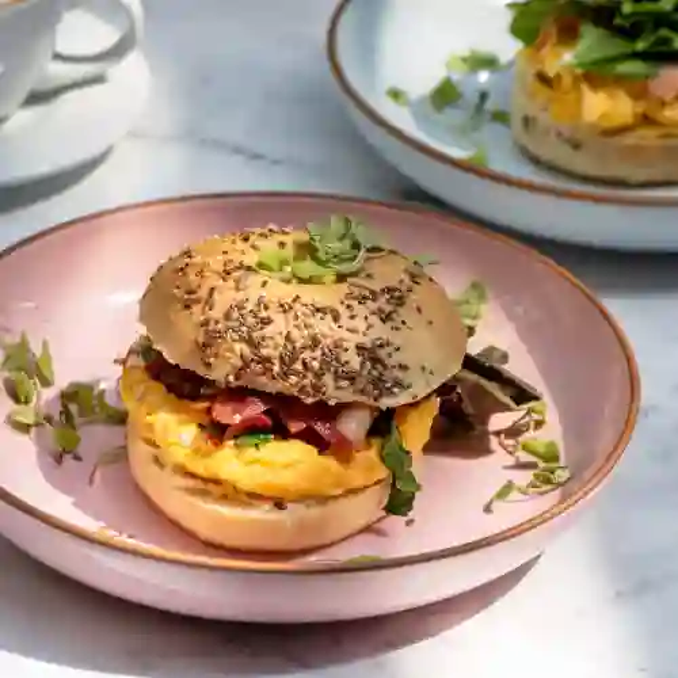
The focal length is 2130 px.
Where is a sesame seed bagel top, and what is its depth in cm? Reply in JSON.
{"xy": [303, 324], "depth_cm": 68.6}
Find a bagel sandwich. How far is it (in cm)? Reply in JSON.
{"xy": [285, 385], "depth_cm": 67.4}
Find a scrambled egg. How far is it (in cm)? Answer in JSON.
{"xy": [263, 461], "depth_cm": 66.7}
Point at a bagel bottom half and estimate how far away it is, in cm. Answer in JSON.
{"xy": [252, 514], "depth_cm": 66.8}
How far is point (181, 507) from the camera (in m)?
0.677
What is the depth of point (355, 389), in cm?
67.4
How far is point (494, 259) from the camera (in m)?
0.800
